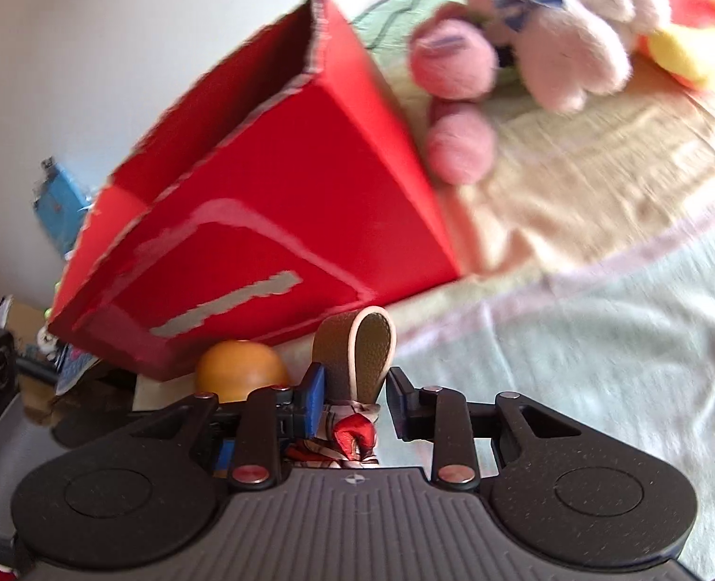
When you look at this picture and think about how far things are from the camera, which would you say is nearer, the point at x=361, y=369 or the point at x=98, y=335? the point at x=361, y=369
From the camera, how far is the point at x=59, y=327? 19.8 cm
I want to know how far the point at x=59, y=327 is from the point at x=541, y=86. 37.0 cm
Compute the norm of the vector from the point at x=544, y=118 to the point at x=98, y=335. 35.7 cm
Guess how far the point at x=541, y=86 is from the lens. 15.7 cm
What's the camera's distance to the point at x=509, y=328? 15.8 cm
Along the viewing direction, how far away is the point at x=584, y=125? 17.7 cm
Depth reading at the point at x=544, y=118? 19.7 cm
